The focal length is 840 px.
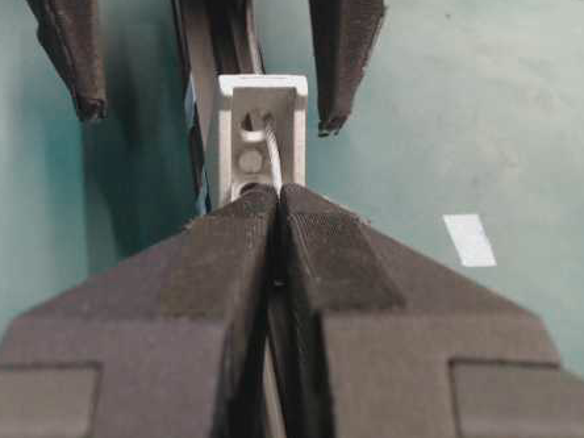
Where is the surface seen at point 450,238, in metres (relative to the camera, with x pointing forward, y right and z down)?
(0.240, 0.045, 0.006)

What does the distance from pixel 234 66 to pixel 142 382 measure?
140 mm

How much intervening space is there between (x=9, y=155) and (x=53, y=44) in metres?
0.06

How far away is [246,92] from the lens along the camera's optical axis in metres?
0.17

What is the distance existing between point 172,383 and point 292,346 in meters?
0.08

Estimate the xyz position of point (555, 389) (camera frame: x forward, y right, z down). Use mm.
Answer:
(80, 25, 16)

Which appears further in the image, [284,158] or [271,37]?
[271,37]

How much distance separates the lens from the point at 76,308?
3.73 inches

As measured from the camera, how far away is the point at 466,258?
23.6 cm

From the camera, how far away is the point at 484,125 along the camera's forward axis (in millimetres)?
270

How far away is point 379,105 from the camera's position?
267 mm

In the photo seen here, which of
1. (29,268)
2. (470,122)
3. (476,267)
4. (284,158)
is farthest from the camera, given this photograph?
(470,122)

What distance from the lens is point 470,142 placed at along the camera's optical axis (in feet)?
0.87

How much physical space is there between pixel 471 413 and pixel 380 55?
216 millimetres

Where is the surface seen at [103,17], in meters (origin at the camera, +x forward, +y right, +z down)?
(0.269, -0.062, -0.066)

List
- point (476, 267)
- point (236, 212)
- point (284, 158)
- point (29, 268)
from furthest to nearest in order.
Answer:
point (476, 267), point (29, 268), point (284, 158), point (236, 212)

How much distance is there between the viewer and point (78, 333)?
0.09 meters

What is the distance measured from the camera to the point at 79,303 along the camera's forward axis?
0.10 meters

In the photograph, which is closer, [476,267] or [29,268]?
[29,268]

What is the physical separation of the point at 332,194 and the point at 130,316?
0.15 metres

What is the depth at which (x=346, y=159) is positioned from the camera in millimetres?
251
